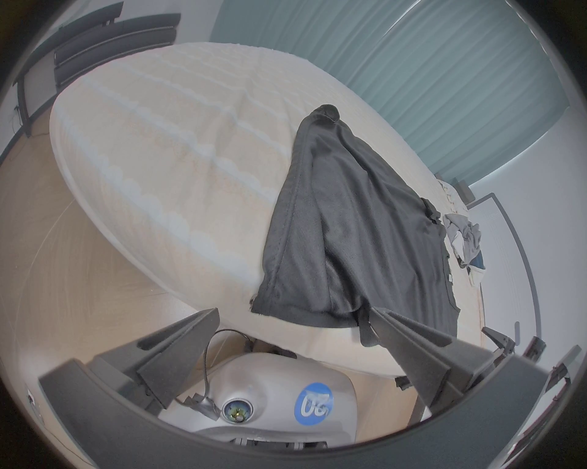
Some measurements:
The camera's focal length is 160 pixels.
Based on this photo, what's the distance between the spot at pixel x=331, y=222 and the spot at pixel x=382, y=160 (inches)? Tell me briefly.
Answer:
distance from the spot at pixel x=331, y=222 to the spot at pixel x=382, y=160 is roughly 12.0 in
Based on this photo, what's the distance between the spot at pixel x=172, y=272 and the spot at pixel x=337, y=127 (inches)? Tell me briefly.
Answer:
distance from the spot at pixel x=172, y=272 to the spot at pixel x=337, y=127 is roughly 14.2 in
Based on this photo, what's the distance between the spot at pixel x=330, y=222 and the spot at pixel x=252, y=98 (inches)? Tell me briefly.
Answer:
distance from the spot at pixel x=330, y=222 to the spot at pixel x=252, y=98 is roughly 9.4 in
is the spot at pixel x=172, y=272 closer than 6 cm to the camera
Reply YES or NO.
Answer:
NO.
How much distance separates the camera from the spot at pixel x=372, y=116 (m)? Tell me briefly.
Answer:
The spot at pixel x=372, y=116 is at a depth of 0.682 m.
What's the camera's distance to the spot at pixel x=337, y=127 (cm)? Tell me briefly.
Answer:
The estimated depth of the spot at pixel x=337, y=127 from the camera is 28.3 cm.
